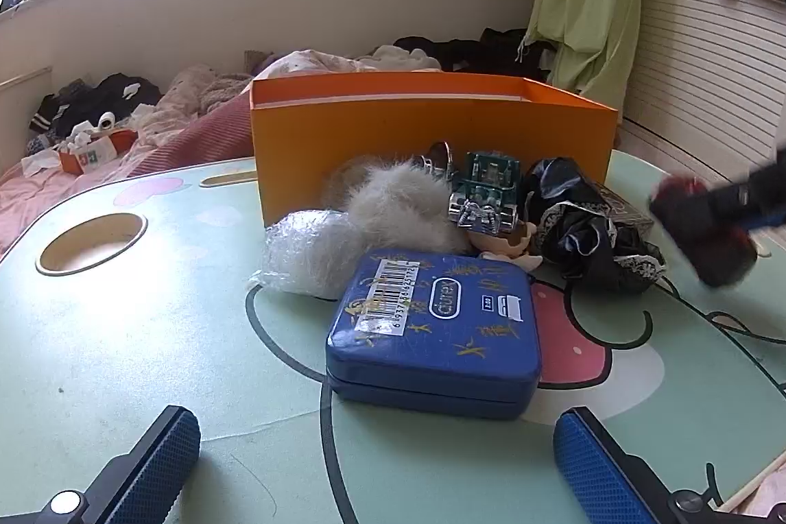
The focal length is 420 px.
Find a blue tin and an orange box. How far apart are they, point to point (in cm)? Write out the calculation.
Blue tin: at (439, 334), depth ~ 12.6 cm
Orange box: at (309, 123), depth ~ 19.4 cm
Gap across the image ~ 10.7 cm
Depth gap = 19.4 - 12.6 = 6.8 cm
Straight-line distance = sqrt(gap across the image**2 + depth gap**2) = sqrt(10.7**2 + 6.8**2) = 12.7 cm
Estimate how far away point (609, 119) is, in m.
0.22
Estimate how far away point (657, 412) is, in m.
0.12
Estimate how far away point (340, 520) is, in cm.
10.0
